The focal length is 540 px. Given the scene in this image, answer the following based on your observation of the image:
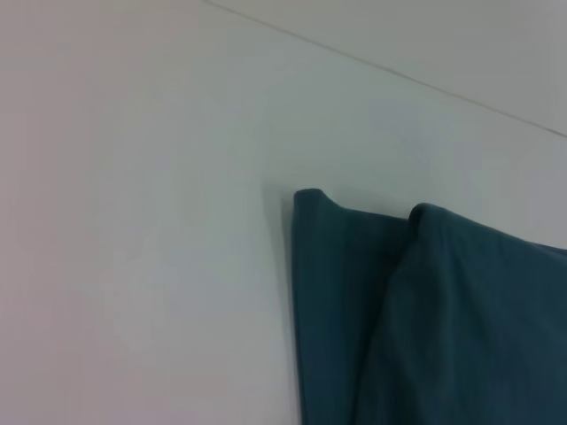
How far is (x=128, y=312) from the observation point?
197mm

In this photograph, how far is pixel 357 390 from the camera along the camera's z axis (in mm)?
220

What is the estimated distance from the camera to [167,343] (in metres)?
0.197

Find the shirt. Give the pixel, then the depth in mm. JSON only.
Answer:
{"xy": [425, 319], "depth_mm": 234}

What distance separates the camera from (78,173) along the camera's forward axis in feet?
0.714

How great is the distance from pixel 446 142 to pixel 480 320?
0.128 meters

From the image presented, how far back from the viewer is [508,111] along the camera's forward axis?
0.390 metres

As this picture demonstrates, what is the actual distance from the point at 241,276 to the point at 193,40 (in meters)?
0.137

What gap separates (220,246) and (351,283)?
62mm

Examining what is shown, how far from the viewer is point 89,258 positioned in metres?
0.202

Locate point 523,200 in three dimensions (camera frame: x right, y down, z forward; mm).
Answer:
(153, -10, 340)

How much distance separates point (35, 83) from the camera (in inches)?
9.08

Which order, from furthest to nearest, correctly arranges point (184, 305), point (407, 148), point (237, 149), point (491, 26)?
1. point (491, 26)
2. point (407, 148)
3. point (237, 149)
4. point (184, 305)

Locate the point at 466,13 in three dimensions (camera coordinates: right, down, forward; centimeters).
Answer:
(15.3, -16.4, 44.0)

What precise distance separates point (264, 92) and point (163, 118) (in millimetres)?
64

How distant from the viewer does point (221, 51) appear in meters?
0.291

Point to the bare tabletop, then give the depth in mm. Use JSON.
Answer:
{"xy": [134, 265], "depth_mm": 208}

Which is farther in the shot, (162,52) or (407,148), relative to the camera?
(407,148)

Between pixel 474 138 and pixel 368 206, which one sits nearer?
pixel 368 206
